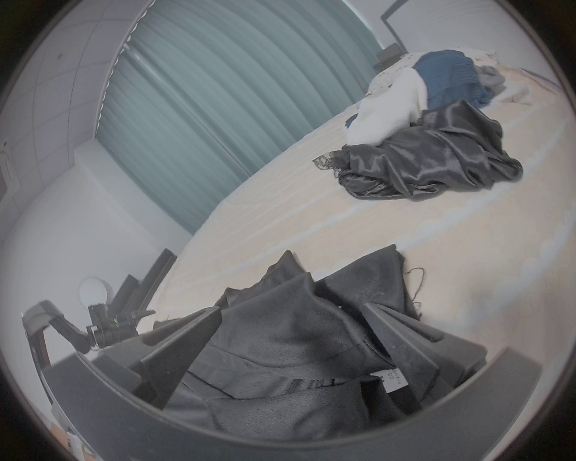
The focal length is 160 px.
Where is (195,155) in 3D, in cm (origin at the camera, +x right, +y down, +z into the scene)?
(-105.2, -85.2, 151.2)

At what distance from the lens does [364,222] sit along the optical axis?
167 mm

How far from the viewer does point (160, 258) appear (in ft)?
6.162

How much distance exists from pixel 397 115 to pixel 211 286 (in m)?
0.452

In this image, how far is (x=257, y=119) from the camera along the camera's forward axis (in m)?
1.238

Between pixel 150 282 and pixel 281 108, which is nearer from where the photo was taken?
pixel 281 108

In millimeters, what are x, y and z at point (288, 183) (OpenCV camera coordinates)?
(3, -137, 449)

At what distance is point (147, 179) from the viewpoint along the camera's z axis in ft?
5.664

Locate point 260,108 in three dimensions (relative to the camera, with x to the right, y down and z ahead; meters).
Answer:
(-0.241, -1.094, 1.166)

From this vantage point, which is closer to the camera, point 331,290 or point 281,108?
point 331,290

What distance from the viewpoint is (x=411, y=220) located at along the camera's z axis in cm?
12.8

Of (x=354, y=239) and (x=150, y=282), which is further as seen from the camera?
(x=150, y=282)

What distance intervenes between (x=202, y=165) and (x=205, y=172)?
3.74 inches

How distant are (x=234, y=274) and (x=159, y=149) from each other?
2.165 meters

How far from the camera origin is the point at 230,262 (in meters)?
0.337

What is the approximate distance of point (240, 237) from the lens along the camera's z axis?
0.404 meters

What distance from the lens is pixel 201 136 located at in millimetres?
1363

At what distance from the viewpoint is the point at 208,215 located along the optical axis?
2.104 metres

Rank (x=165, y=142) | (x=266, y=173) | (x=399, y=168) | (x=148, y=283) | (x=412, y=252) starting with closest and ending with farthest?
(x=412, y=252) → (x=399, y=168) → (x=266, y=173) → (x=165, y=142) → (x=148, y=283)

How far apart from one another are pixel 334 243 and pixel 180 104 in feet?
6.492

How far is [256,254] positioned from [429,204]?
267 mm

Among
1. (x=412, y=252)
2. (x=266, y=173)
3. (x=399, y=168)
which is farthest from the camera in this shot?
(x=266, y=173)

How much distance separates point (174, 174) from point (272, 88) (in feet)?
5.143
